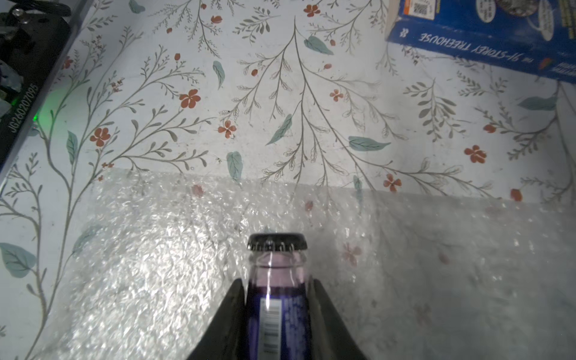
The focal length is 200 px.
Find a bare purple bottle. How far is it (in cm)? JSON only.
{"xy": [277, 329], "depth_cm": 6.7}
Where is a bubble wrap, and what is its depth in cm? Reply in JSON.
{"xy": [447, 278], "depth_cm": 13.6}
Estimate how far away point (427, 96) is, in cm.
18.6
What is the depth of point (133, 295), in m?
0.130
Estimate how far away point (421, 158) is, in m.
0.165
